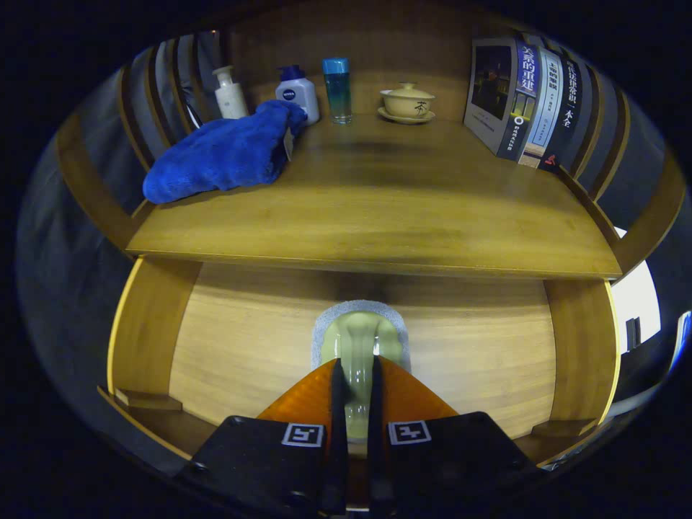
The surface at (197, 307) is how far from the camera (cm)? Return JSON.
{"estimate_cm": 27.1}
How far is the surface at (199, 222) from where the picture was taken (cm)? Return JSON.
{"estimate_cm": 20.6}
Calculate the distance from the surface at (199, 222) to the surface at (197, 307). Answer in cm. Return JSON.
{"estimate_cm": 14.5}
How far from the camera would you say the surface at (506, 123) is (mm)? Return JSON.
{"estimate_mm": 185}
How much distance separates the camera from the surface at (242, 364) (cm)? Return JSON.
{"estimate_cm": 22.3}
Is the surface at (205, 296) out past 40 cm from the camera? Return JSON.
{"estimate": false}
